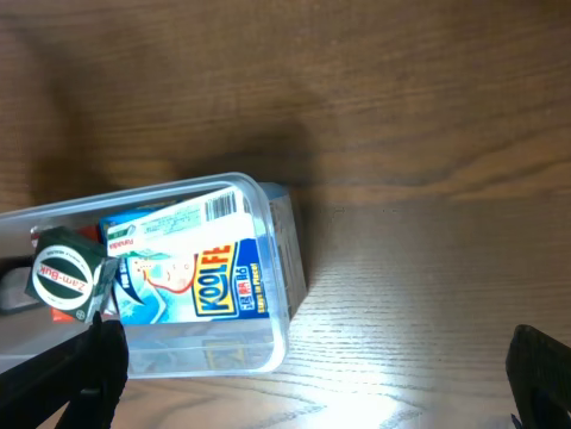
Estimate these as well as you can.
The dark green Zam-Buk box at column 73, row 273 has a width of 66mm.
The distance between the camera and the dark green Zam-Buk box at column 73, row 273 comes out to 320mm.
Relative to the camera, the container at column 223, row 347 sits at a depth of 311mm.
